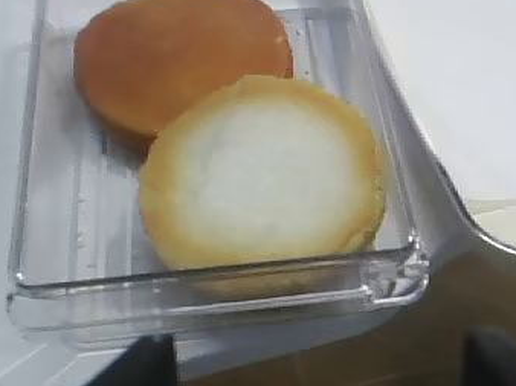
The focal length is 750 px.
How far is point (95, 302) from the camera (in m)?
0.275
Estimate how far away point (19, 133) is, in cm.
33.6
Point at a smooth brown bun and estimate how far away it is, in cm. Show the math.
Location: (176, 43)
Opposite edges: (85, 100), (267, 7)
Size in pixels = sqrt((267 - 85)^2 + (100 - 7)^2) = 204 px
Physical size ≈ 9.4 cm
Depth = focal length * physical size / size in pixels = 750 * 9.4 / 204 = 34.6 cm
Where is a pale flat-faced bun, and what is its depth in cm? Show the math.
Location: (267, 173)
Opposite edges: (140, 180), (384, 157)
Size in pixels = sqrt((384 - 140)^2 + (180 - 157)^2) = 245 px
Physical size ≈ 9.3 cm
Depth = focal length * physical size / size in pixels = 750 * 9.3 / 245 = 28.5 cm
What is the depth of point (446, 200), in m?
0.298
